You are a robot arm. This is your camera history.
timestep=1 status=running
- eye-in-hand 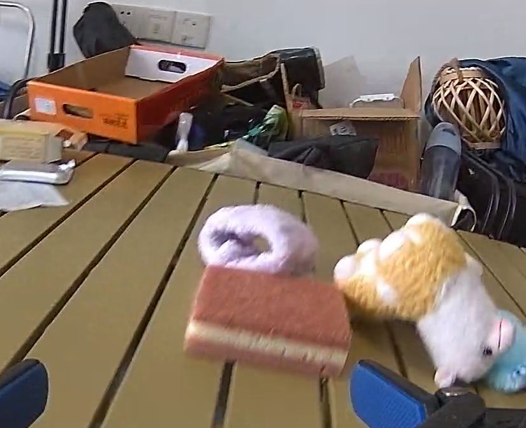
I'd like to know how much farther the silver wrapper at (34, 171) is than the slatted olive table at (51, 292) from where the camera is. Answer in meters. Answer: 0.203 m.
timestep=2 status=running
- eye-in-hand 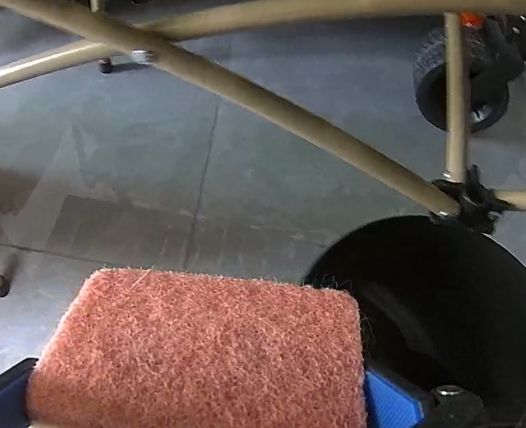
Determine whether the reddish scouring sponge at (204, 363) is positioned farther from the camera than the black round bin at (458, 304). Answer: No.
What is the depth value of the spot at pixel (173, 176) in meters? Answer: 0.655 m.
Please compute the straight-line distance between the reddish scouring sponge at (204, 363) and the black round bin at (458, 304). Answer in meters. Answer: 0.304 m.
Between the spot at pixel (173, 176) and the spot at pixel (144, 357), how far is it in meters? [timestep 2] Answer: 0.545 m.
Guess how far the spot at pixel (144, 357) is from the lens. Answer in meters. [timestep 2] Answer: 0.126 m.
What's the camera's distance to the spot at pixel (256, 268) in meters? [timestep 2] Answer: 0.594 m.
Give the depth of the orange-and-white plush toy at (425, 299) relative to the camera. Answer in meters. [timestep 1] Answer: 0.283 m.
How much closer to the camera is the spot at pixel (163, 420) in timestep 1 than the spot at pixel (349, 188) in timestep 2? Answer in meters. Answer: 0.465 m.
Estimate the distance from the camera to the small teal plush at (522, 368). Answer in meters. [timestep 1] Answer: 0.298 m.
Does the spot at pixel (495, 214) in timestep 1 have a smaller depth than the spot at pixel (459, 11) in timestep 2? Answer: No.
